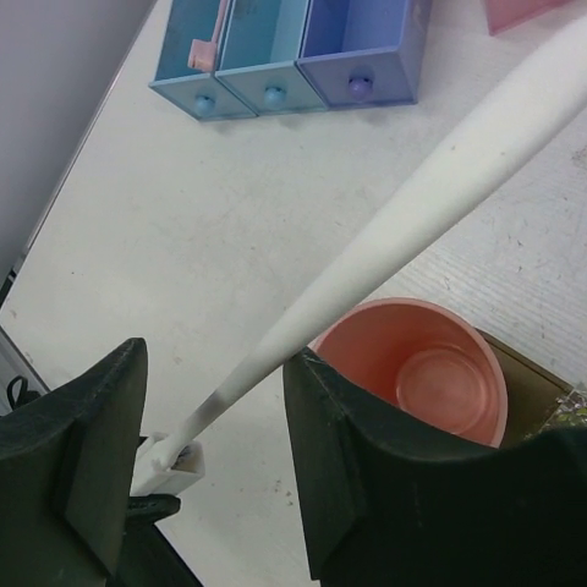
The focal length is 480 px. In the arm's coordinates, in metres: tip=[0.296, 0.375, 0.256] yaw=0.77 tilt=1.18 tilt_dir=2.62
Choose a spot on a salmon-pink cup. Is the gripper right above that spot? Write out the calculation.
Salmon-pink cup: pixel (402, 349)
Where the gripper would land: (385, 378)
Gap right in the picture ≈ 0.013 m
Gap up in the picture ≈ 0.018 m
Picture right, in the arm's axes = (cos(yaw), sin(yaw)) = (cos(0.77), sin(0.77)) = (0.718, 0.696)
Picture up, in the arm's axes = (-sin(yaw), cos(yaw)) = (-0.696, 0.718)
Move = gap right · picture right + gap up · picture up = 0.013 · (0.718, 0.696) + 0.018 · (-0.696, 0.718) = (-0.003, 0.022) m
Target = tip + move = (0.296, 0.375) + (-0.003, 0.022) = (0.293, 0.397) m
Distance to move = √((-0.003)² + 0.022²) = 0.022 m
Lined up (within 0.02 m)? 0.022 ≥ 0.02, so no
